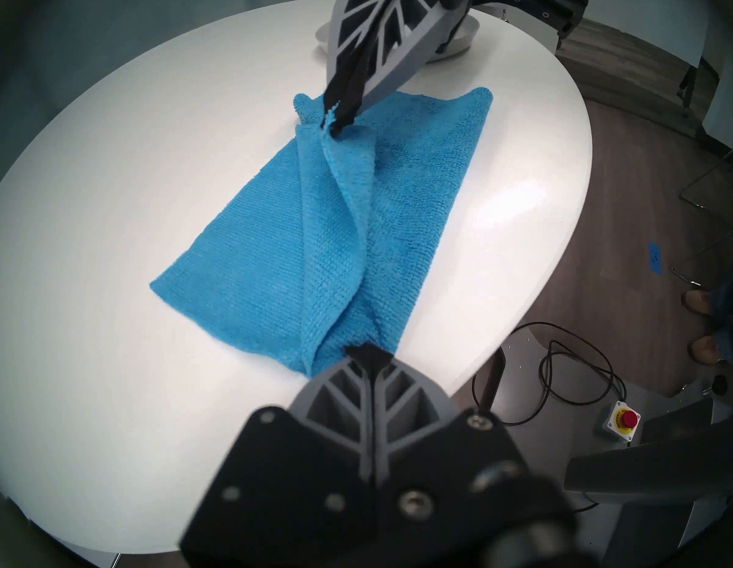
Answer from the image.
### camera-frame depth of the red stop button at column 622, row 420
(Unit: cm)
55.5 centimeters or so.

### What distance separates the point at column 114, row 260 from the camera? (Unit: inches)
The point at column 114, row 260 sits about 6.9 inches away.

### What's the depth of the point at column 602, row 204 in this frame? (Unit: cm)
Approximately 106.3 centimeters.

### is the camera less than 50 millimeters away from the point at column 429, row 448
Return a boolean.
false

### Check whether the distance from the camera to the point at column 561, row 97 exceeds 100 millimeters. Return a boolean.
true

